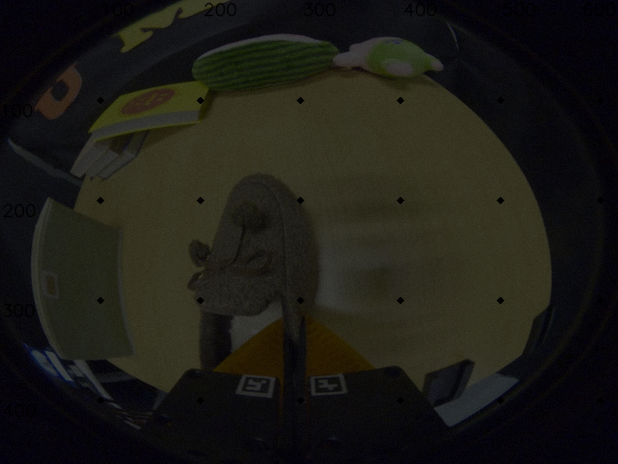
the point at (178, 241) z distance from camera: 241 millimeters
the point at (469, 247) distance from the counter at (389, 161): 145 millimeters
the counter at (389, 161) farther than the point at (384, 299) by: 48 millimeters
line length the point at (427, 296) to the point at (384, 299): 44 millimeters
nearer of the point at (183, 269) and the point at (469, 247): the point at (469, 247)
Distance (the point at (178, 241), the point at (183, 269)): 45 millimeters
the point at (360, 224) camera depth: 206 millimeters
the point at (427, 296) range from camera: 171 millimeters
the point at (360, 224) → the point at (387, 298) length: 86 millimeters
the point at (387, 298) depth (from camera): 178 millimeters
